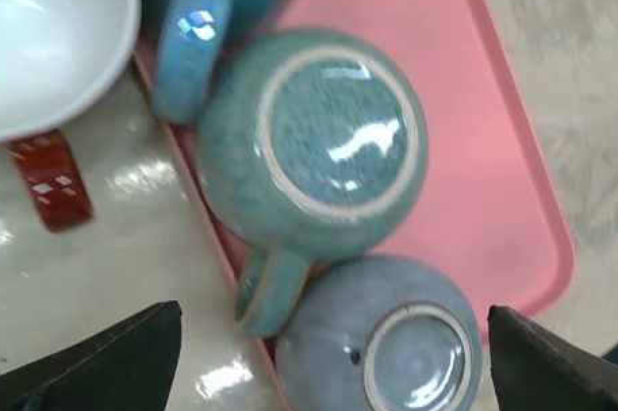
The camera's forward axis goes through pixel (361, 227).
<question>position of the teal mug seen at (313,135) wrt camera, x right, y down, z forward, units cm?</question>
<answer>(-2.0, -3.7, 21.2)</answer>
<question>What is the camera-relative position of the handle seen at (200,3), in cm, with the axes x right, y down, z forward?</question>
<answer>(-5.6, -7.9, 18.4)</answer>
